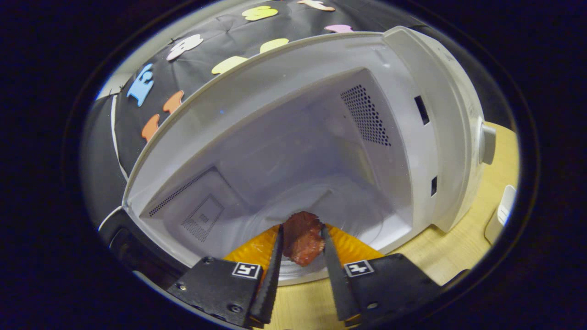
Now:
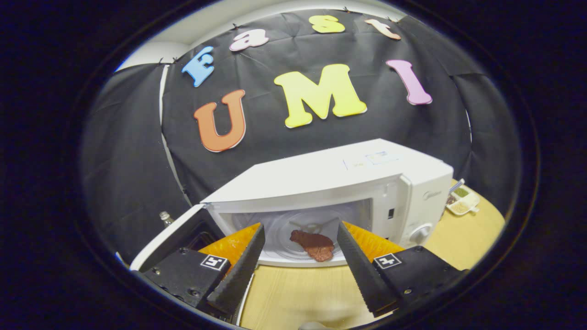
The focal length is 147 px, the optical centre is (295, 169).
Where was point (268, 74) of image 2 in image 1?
[205, 67]
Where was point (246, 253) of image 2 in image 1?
on the gripper
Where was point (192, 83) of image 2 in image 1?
[136, 103]
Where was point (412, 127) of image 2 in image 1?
hidden
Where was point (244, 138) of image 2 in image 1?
hidden
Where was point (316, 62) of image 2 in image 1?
[253, 43]
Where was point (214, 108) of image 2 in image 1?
[157, 119]
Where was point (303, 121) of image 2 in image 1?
hidden
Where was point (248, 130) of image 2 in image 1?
hidden
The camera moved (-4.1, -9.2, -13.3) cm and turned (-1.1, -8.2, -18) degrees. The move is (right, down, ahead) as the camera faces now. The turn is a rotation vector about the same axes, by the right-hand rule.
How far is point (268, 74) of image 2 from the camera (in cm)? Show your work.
Same point in image 1: (205, 67)
Lens distortion: too large to triangulate
Depth by eye ≈ 55.4 cm
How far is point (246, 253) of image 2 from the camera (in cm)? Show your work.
Same point in image 1: it moves with the camera, so can't triangulate
Depth by eye ≈ 8.8 cm
